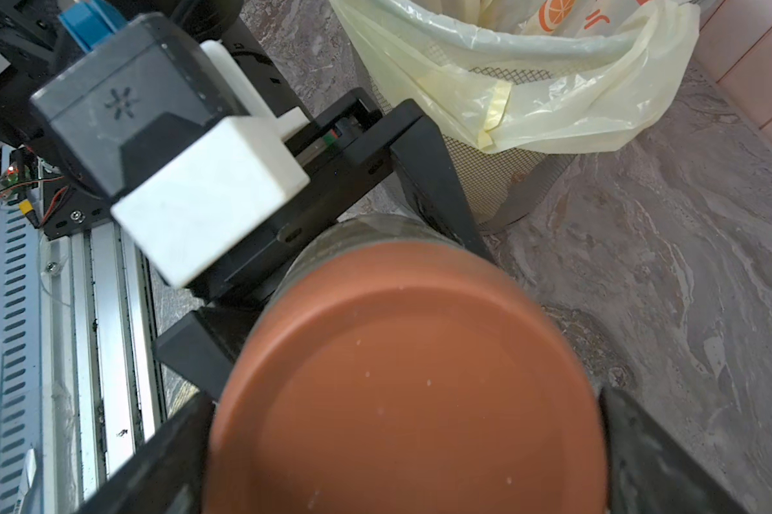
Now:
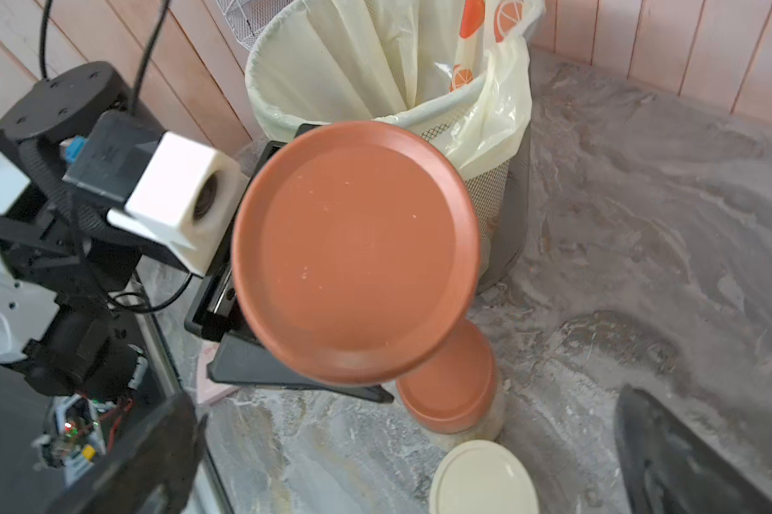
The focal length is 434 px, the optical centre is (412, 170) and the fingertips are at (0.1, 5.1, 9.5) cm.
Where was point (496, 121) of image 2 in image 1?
[616, 103]
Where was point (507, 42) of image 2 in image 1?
[676, 5]
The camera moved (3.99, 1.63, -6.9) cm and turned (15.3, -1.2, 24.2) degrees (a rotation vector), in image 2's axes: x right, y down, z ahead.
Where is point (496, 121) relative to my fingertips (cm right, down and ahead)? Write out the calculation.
Same point in image 1: (616, 103)
Lens distortion: small
With the camera's turn undone = (616, 103) rotated by (-15.3, 1.2, -24.2) degrees = (600, 138)
Parallax in x = 600 - 496 = 104 px
Pixels from centre = 600 - 412 = 188 px
Depth = (focal length * move right - pixels from centre * move ahead) / parallax = (434 * 3.99 - 188 * (-6.9)) / 104 = (1731.66 - (-1297.2)) / 104 = 3028.86 / 104 = 29.1 cm
Right of the camera ~ 5.6 cm
Down from the camera ~ -3.1 cm
Offset = (right, down, depth) - fingertips = (5.6, -3.1, 29.1) - (0.1, 5.1, 9.5) = (5.5, -8.2, 19.6) cm
Between the fingers? no
